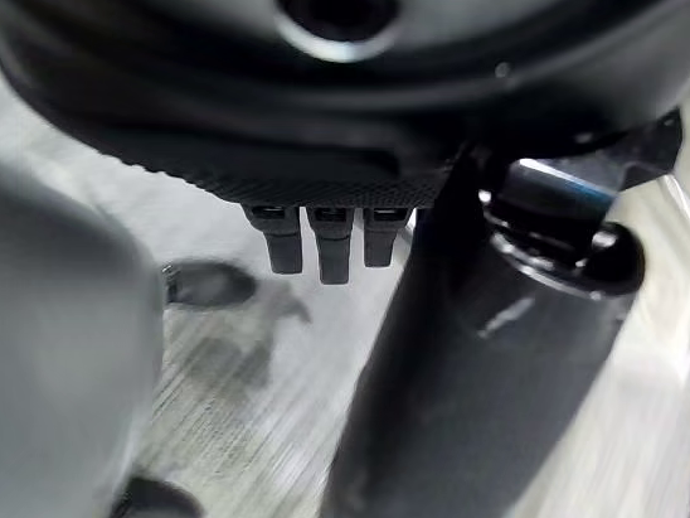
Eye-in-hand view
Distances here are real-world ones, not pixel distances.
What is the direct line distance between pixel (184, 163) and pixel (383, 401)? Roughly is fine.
2in

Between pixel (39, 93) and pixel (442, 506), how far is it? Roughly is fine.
4in

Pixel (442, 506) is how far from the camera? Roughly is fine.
3in

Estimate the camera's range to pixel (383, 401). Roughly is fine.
3in

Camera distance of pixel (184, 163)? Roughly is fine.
3in

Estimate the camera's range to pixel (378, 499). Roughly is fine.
3in

